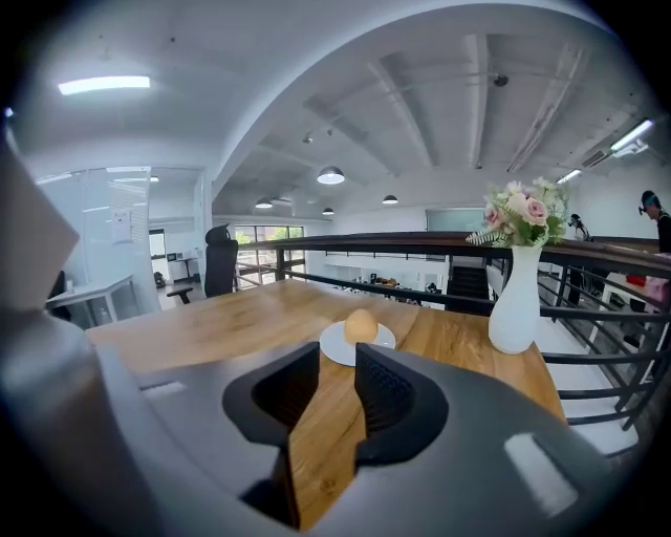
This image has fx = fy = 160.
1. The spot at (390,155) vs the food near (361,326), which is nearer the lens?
The food near (361,326).
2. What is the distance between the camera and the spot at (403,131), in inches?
115 in.
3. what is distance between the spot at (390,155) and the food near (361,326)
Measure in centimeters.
534 cm.
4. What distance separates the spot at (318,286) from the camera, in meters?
0.73 m.
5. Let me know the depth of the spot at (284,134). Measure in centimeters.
279 cm.
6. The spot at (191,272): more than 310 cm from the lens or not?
Yes.
